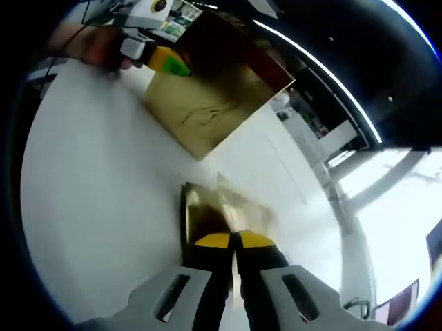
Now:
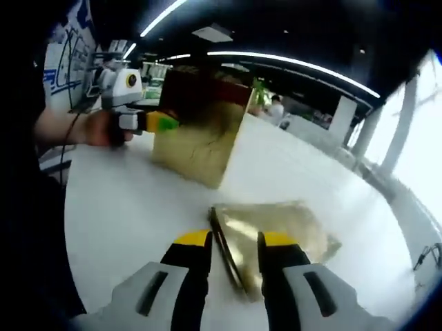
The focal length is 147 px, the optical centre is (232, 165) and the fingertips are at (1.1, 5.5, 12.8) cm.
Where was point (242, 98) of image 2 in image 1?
[275, 82]
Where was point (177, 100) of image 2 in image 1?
[199, 46]
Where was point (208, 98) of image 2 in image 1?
[237, 62]
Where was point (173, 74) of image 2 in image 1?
[211, 17]
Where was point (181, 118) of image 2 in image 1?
[194, 68]
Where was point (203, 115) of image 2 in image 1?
[222, 78]
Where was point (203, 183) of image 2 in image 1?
[187, 150]
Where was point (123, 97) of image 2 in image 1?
[141, 20]
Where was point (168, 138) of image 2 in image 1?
[168, 84]
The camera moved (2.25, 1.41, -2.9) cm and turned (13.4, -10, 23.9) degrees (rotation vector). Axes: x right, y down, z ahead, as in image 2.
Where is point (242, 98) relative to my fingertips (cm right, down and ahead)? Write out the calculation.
Match in image 1: (275, 82)
Lens distortion: large, but it mostly cancels out here
With the camera's turn undone = (275, 82) rotated by (-13.4, 10, -23.9) degrees = (268, 105)
Shift in x = 268 - 242 = 26 px
Pixels from centre = 268 - 232 = 36 px
Depth = (focal length · move right - pixels from centre · move ahead) / shift = (147 · 2.25 - 36 · (-2.9)) / 26 = (330.75 - (-104.4)) / 26 = 435.15 / 26 = 16.7 cm
Right of the camera ≈ 1.3 cm
Down from the camera ≈ -8.2 cm
Offset = (right, down, depth) - fingertips = (1.3, -8.2, 16.7) - (1.1, 5.5, 12.8) = (0.2, -13.7, 3.9) cm
Between the fingers? no
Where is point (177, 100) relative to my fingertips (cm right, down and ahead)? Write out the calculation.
Match in image 1: (199, 46)
Lens distortion: too large to triangulate
Estimated depth ≈ 17.8 cm
Right of the camera ≈ -7.6 cm
Down from the camera ≈ -9.1 cm
Offset = (right, down, depth) - fingertips = (-7.6, -9.1, 17.8) - (1.1, 5.5, 12.8) = (-8.7, -14.6, 5.0) cm
Between the fingers? no
